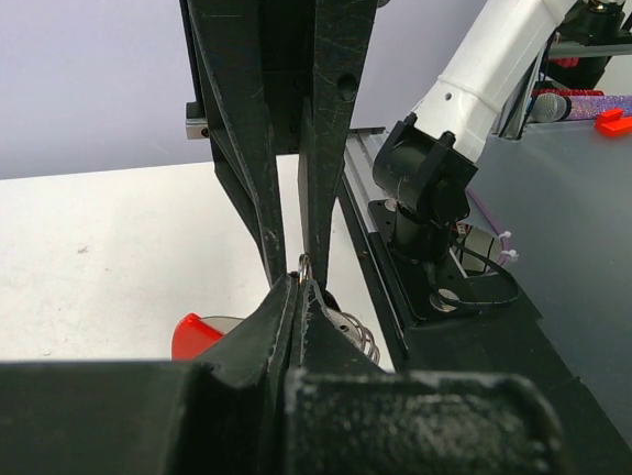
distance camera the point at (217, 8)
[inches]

It's roughly 5 in from the lens.

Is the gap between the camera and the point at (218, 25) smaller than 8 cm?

No.

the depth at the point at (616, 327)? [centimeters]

42 cm.

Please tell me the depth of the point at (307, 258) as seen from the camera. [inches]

That's 7 in.

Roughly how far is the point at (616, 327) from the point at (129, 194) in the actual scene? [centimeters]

60 cm or so.

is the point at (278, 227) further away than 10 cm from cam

Yes.

